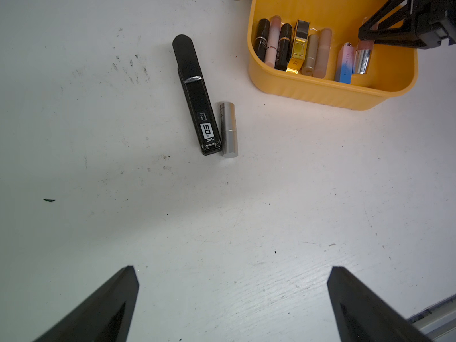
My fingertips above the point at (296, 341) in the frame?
yes
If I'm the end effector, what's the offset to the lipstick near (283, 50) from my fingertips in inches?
2.8 right, then 4.2 up, then 11.5 forward
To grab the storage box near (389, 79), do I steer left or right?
right
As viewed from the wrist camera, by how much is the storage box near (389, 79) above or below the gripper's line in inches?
2.7 up
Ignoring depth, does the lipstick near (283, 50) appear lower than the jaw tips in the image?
no
